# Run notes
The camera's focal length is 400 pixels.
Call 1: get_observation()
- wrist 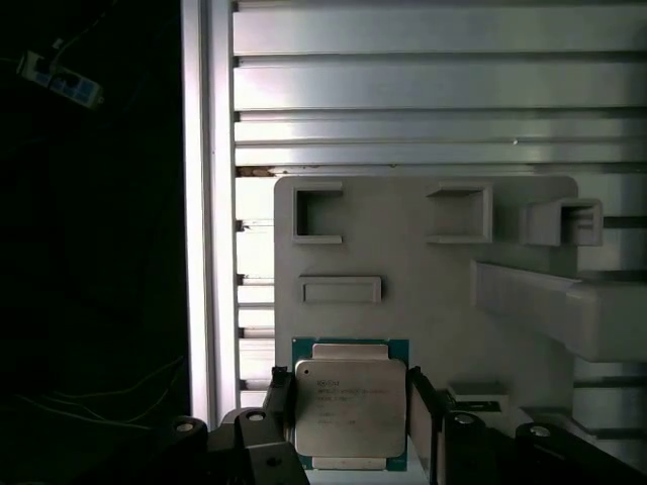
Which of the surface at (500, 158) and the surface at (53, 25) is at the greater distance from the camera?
the surface at (53, 25)
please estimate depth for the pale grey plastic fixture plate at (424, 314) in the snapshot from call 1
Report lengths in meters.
0.288 m
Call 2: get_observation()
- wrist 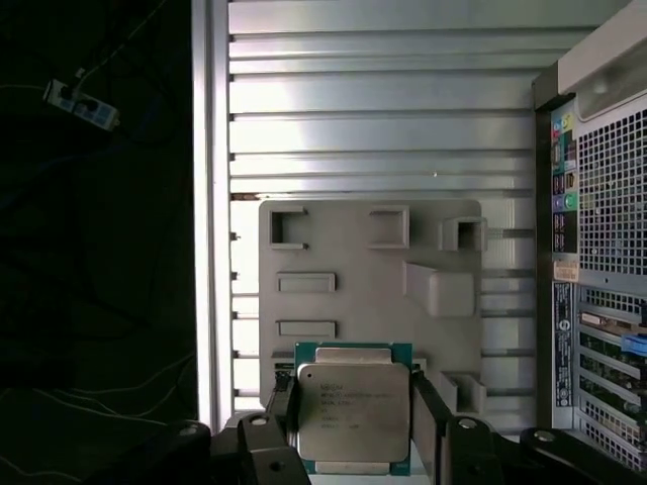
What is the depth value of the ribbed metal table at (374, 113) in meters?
0.396 m
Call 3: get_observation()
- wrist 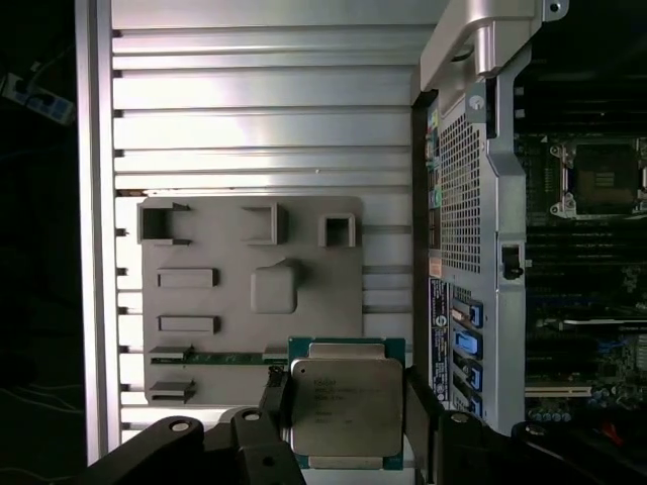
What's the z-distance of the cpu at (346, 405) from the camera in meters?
0.150 m
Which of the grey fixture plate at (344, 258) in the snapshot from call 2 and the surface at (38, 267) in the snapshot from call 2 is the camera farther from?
the surface at (38, 267) in the snapshot from call 2
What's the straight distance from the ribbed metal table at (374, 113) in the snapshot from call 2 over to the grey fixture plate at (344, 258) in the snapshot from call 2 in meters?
0.147 m
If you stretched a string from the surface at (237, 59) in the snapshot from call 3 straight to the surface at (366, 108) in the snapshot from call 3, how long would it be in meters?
0.138 m
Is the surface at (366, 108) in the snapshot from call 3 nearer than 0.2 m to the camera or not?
no
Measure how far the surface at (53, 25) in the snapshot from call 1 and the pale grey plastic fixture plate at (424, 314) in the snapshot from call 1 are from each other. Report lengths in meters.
1.324 m
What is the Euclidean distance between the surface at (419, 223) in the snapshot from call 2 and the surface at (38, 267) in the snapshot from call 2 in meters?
1.304 m
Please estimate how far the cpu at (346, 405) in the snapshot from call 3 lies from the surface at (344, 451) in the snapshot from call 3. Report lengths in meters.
0.018 m
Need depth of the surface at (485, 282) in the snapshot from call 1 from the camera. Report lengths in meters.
0.267 m
